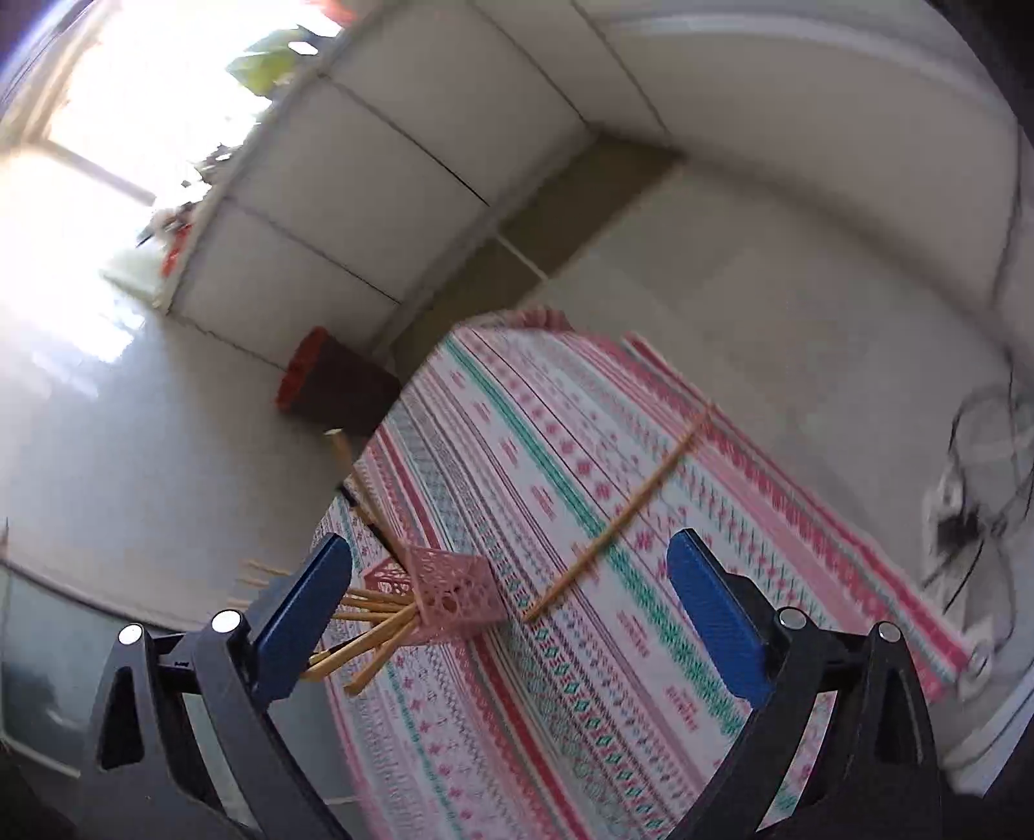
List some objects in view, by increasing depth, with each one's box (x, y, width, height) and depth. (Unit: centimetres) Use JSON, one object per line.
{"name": "patterned tablecloth", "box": [328, 326, 639, 514], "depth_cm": 24.2}
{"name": "wooden stick", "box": [523, 404, 190, 219], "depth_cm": 29.6}
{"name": "pink plastic basket", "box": [364, 546, 143, 99], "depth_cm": 30.8}
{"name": "brown bin", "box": [276, 327, 125, 109], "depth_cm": 94.2}

